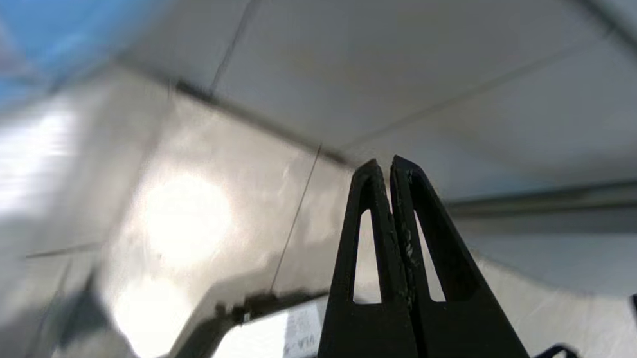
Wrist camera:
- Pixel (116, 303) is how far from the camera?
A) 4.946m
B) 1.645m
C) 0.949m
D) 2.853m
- C)
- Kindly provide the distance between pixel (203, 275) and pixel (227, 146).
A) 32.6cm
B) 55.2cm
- A)
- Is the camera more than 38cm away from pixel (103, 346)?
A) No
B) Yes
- B)
